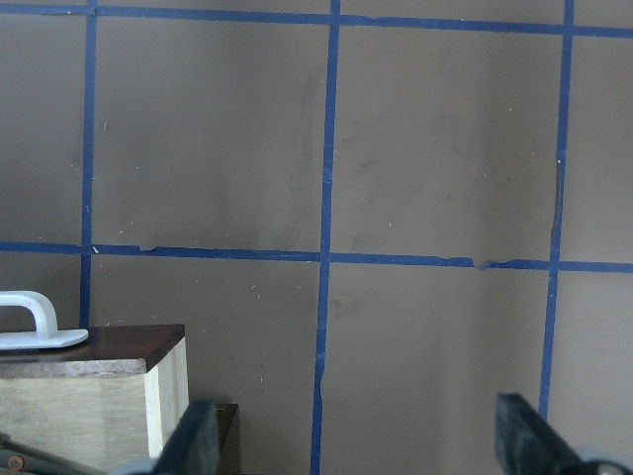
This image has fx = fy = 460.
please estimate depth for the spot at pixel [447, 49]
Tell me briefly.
Roughly 18.0in from the viewpoint.
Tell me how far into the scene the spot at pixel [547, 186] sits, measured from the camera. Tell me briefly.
About 18.4in from the camera.
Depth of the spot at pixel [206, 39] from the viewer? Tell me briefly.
Estimated at 17.9in.
